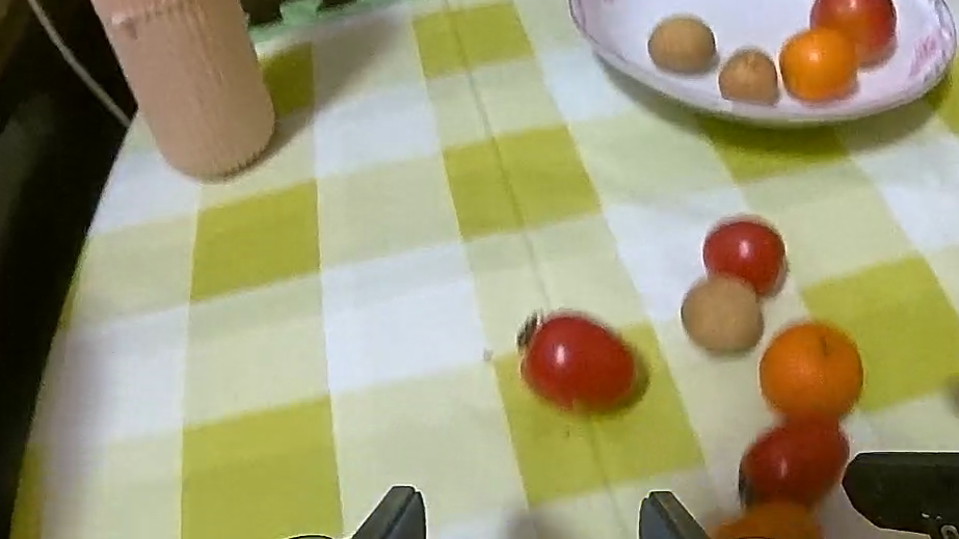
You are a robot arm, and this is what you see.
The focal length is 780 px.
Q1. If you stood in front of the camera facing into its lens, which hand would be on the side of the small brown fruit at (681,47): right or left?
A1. left

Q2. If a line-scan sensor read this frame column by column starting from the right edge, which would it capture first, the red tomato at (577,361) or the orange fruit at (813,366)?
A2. the orange fruit

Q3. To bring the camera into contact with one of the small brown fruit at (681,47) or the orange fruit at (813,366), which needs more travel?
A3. the small brown fruit

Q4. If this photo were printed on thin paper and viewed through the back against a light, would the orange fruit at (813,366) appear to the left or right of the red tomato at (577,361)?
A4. left

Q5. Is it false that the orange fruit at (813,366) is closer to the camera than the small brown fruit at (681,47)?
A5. no

